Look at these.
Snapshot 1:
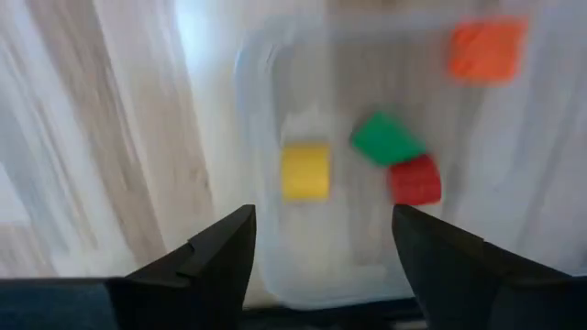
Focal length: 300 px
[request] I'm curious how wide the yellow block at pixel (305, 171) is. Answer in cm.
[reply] Around 3.2 centimeters
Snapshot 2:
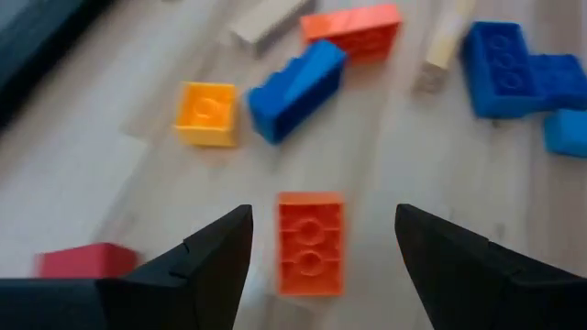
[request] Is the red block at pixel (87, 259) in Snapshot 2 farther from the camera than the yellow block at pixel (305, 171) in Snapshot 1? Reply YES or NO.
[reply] NO
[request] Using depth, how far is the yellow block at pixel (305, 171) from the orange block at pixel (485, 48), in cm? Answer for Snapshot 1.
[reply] Around 12.2 centimeters
